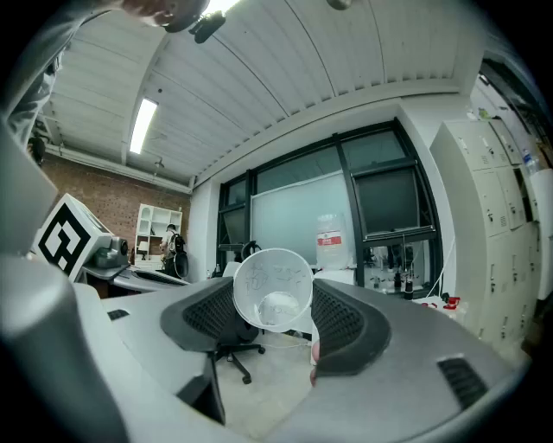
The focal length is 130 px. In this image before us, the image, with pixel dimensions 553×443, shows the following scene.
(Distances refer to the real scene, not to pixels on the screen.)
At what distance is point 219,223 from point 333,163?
2514 millimetres

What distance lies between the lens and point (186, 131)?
1620 millimetres

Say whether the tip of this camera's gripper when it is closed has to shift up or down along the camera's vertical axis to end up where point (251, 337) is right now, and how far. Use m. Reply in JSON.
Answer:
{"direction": "down", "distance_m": 0.811}

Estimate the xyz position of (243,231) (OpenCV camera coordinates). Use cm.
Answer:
(-62.0, 24.7, 242.4)

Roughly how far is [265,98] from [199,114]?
95.6 cm

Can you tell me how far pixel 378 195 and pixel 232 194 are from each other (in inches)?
105.62

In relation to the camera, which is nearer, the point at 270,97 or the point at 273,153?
the point at 270,97

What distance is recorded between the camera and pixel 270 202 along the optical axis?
6.979 feet

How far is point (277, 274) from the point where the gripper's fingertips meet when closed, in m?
0.011

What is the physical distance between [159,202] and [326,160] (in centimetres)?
360.3

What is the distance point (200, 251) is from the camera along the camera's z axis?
251.6 cm

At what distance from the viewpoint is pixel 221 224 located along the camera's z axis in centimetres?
278.1

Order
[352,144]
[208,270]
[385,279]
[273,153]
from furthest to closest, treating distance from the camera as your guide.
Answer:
[208,270] → [273,153] → [352,144] → [385,279]

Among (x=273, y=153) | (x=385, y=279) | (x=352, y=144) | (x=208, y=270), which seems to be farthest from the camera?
(x=208, y=270)

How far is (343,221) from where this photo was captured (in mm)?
942

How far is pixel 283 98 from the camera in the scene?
4.412 feet

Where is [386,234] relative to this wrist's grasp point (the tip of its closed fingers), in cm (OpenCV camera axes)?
(118.3, 11.3, 102.7)

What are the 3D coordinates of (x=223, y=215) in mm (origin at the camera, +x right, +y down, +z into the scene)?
(-1181, -57, 2809)

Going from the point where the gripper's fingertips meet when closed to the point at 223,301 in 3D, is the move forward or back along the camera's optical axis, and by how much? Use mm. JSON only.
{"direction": "back", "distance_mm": 31}

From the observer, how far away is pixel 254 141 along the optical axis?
6.555 ft

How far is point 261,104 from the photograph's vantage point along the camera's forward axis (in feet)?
4.631

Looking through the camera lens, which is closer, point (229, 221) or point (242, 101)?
point (242, 101)

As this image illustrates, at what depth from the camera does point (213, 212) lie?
2.694m

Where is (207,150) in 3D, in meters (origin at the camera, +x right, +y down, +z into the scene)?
(-1.290, -1.295, 2.142)

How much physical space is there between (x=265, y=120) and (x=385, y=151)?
1763mm

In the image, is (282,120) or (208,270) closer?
(282,120)

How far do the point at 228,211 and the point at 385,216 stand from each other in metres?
2.689
